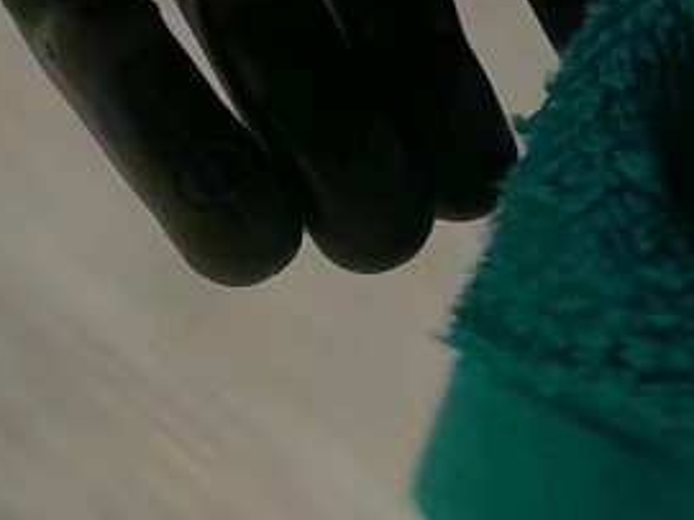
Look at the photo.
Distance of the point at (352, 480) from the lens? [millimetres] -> 584 mm from the camera.
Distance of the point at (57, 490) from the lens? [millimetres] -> 580 mm from the camera.
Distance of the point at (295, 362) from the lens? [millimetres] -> 577 mm from the camera.
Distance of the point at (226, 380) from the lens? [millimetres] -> 577 mm from the camera.
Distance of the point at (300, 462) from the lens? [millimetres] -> 582 mm from the camera.
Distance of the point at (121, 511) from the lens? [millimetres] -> 581 mm from the camera.
